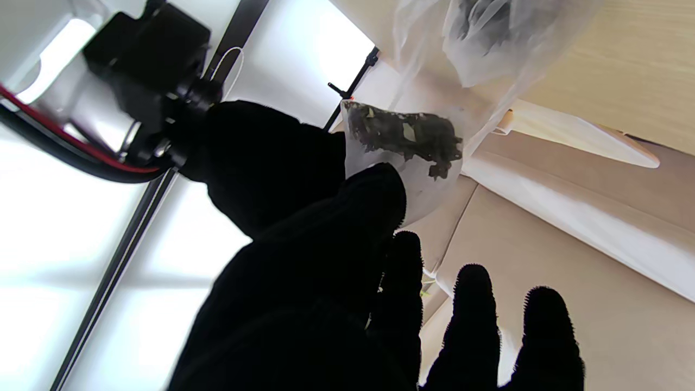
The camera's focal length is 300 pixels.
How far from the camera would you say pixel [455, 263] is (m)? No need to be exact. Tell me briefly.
The z-distance from the camera to pixel [455, 263] is 0.60 m.
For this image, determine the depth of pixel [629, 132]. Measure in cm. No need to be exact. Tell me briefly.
The estimated depth of pixel [629, 132] from the camera is 40 cm.
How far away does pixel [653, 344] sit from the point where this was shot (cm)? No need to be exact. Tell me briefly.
From the viewpoint of this photo, pixel [653, 344] is 38 cm away.
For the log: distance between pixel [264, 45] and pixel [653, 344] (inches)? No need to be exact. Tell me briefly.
In the real scene, pixel [264, 45] and pixel [653, 344] are separated by 41 in, point to point.
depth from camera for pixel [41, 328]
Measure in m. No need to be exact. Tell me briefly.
Pixel [41, 328] has a depth from the camera of 0.97 m.
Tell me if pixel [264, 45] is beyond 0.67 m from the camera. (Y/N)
Y
